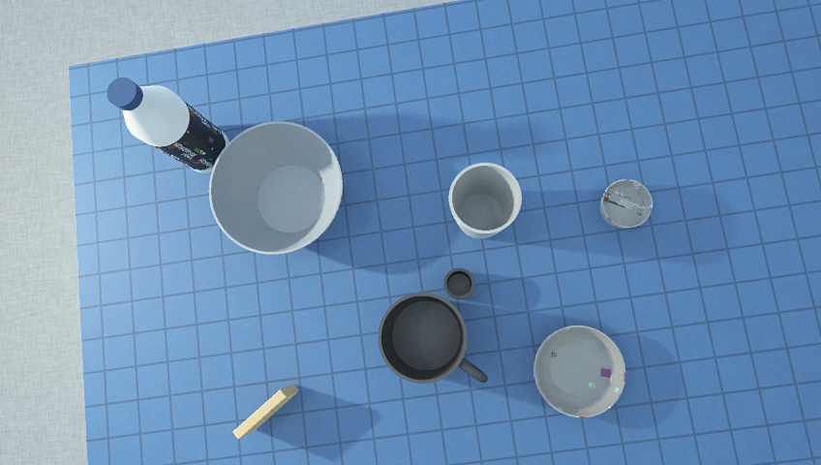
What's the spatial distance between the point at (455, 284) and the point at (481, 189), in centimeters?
12.1
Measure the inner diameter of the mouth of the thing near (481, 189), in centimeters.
7.1
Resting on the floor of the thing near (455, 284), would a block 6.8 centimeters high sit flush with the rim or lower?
no
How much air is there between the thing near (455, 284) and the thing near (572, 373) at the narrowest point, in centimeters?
9.9
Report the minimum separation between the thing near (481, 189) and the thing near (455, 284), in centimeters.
4.0
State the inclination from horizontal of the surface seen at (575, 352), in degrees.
0
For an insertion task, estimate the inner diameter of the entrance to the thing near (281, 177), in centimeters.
15.4
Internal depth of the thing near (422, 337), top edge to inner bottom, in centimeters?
8.0
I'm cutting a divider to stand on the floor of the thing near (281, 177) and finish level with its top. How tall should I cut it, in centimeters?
6.9
